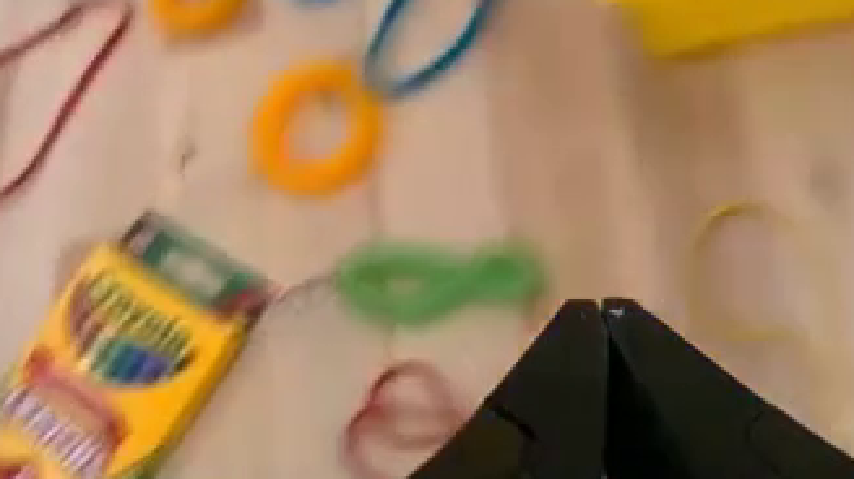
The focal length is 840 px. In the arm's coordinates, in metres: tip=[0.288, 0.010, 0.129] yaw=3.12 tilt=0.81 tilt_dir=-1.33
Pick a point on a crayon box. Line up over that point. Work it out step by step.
Crayon box: pixel (113, 363)
Where the gripper would land: (687, 460)
Gap right in the image ≈ -0.188 m
Gap up in the image ≈ 0.033 m
Image right, in the arm's axes = (cos(yaw), sin(yaw)) = (cos(3.12), sin(3.12)) = (-1.000, 0.022)
Image up, in the arm's axes = (-sin(yaw), cos(yaw)) = (-0.022, -1.000)
Move = gap right * image right + gap up * image up = -0.188 * (-1.000, 0.022) + 0.033 * (-0.022, -1.000) = (0.187, -0.037) m
Target = tip + move = (0.288, 0.010) + (0.187, -0.037) = (0.475, -0.027) m
Distance to move = sqrt(0.187^2 + (-0.037)^2) = 0.191 m
Lined up before the move (within 0.02 m)? 0.191 >= 0.02, so no
